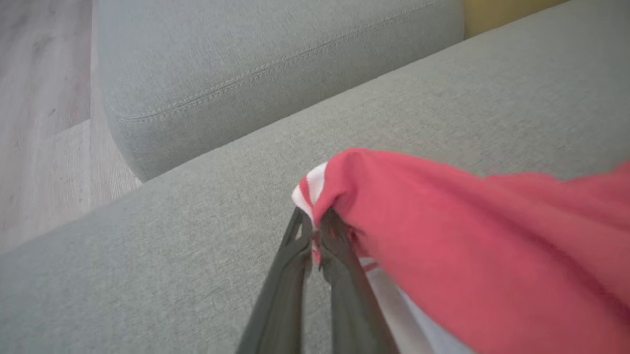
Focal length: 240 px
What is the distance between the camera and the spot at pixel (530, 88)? 17.2 cm
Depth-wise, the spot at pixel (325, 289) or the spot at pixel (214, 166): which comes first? the spot at pixel (325, 289)
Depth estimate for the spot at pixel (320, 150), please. 16.8 cm
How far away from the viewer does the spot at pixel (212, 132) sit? 29.6 cm
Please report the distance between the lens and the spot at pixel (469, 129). 15.8 cm
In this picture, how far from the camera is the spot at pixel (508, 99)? 16.8 cm
